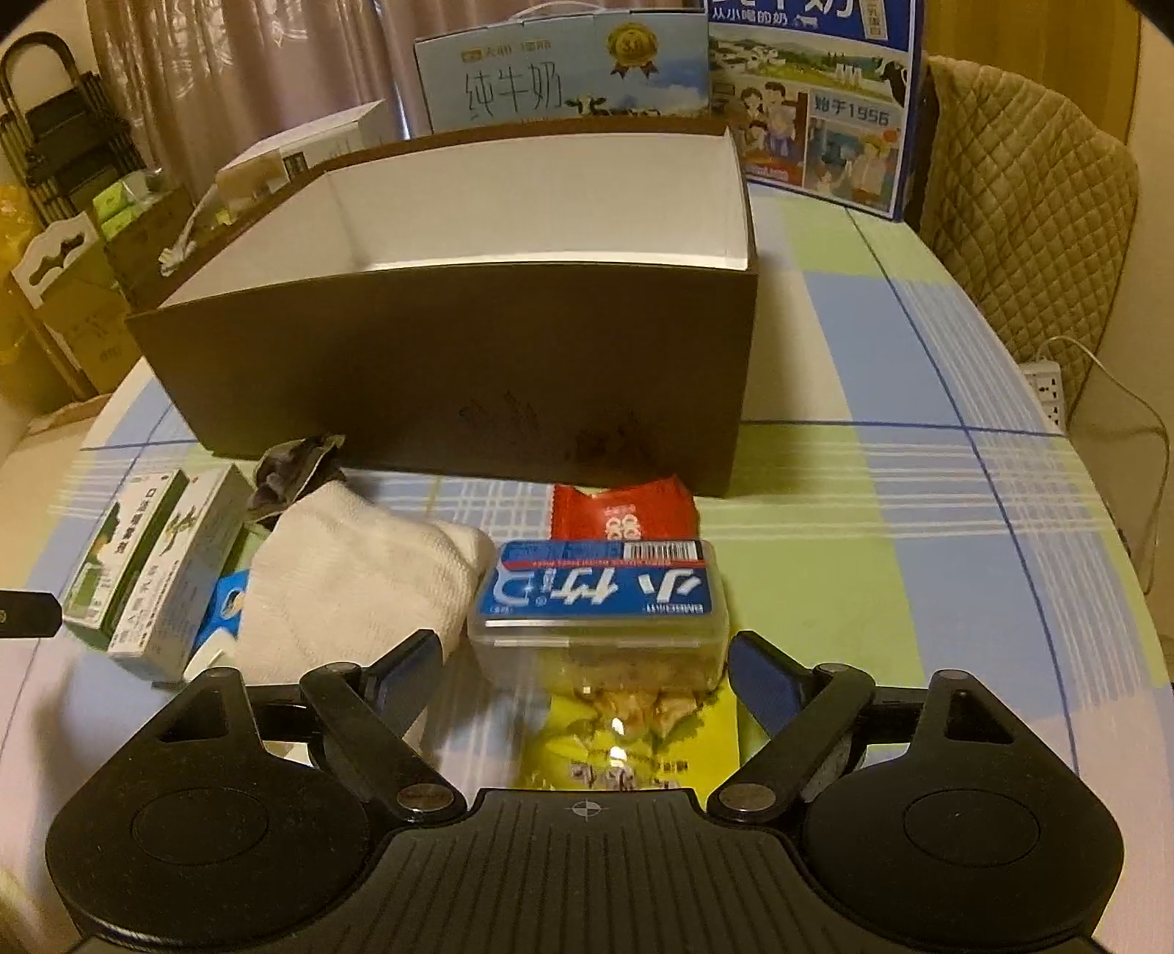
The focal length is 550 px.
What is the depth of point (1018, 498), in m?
0.231
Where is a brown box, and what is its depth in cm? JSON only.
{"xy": [523, 303], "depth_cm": 18.7}
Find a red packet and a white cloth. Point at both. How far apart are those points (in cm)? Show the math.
Red packet: pixel (650, 511), depth ~ 22.4 cm
White cloth: pixel (348, 577), depth ~ 17.4 cm
Difference across the image ~ 11.0 cm
Depth difference = 22.4 - 17.4 = 5.0 cm
Straight-line distance = sqrt(difference across the image**2 + depth difference**2) = sqrt(11.0**2 + 5.0**2) = 12.1 cm
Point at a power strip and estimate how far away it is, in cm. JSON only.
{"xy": [1045, 382], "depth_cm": 56.8}
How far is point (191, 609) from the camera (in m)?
0.217
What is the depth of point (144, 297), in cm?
83.9
